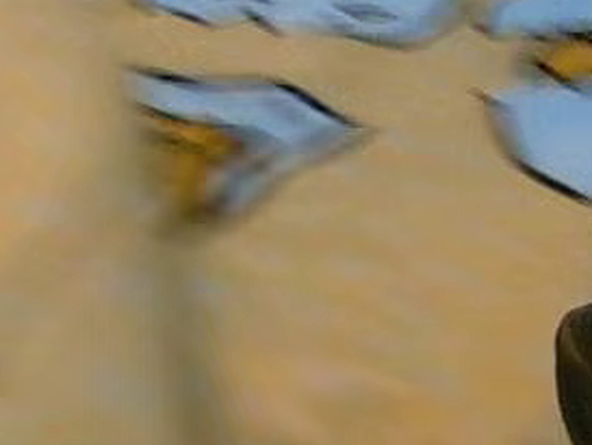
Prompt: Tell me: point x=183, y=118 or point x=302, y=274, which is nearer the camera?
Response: Point x=302, y=274.

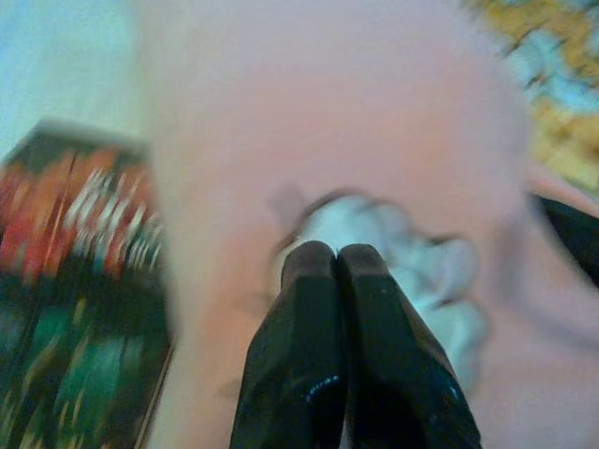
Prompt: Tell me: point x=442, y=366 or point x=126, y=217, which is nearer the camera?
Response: Point x=442, y=366.

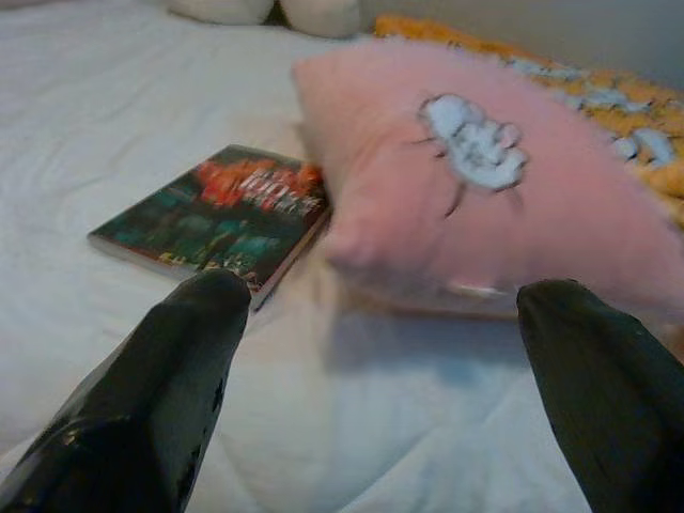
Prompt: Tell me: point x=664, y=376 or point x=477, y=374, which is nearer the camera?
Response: Point x=664, y=376.

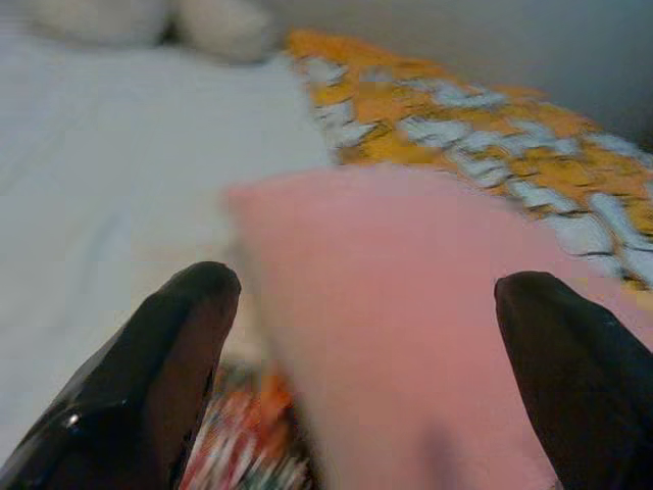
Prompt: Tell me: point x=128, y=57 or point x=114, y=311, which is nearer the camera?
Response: Point x=114, y=311.

